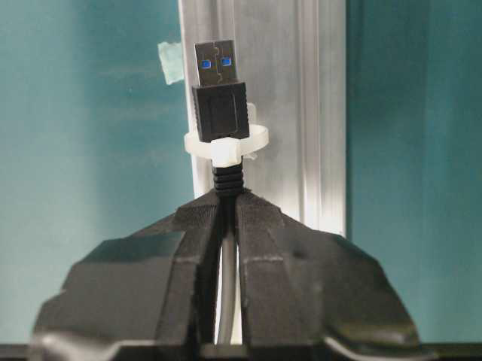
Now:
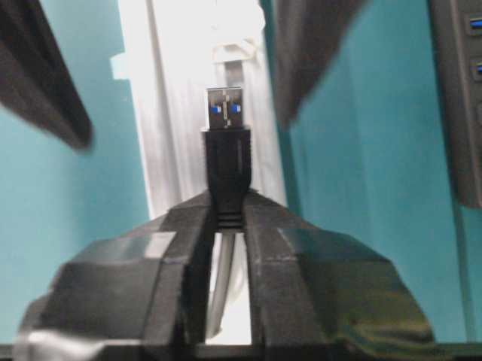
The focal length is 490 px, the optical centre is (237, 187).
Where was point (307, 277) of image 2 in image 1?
on the gripper
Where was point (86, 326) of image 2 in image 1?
on the gripper
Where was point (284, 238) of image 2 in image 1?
on the gripper
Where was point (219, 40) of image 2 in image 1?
out of view
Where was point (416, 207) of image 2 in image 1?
[480, 37]
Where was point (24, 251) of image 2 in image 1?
[11, 45]
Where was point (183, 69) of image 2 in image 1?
out of view
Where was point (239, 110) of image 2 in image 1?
moved
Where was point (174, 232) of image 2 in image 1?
on the gripper
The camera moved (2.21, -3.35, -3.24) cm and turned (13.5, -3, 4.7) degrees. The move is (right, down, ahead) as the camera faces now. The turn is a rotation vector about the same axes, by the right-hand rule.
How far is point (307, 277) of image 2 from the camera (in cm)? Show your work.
In image 1: it moves with the camera, so can't triangulate
Estimated depth ~ 7.5 cm
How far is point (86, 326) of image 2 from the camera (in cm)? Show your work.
In image 1: it moves with the camera, so can't triangulate
Estimated depth ~ 6.2 cm
